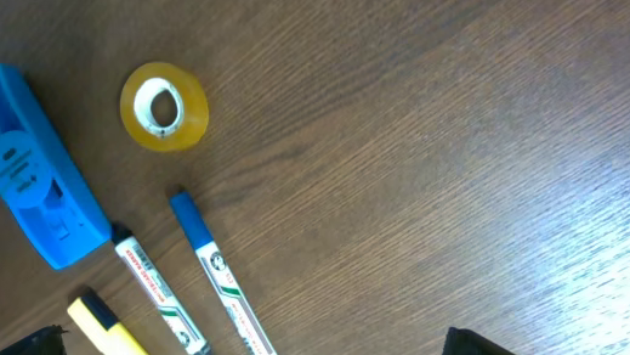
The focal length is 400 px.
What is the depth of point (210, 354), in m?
0.281
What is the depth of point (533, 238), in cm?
22.5
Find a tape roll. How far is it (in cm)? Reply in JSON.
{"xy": [158, 78], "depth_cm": 24.8}
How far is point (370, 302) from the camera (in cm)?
25.3
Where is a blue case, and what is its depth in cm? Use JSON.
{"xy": [37, 179], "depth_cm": 27.2}
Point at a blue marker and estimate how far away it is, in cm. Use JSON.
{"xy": [182, 204], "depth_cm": 26.4}
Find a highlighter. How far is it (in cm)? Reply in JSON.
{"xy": [96, 320], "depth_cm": 29.0}
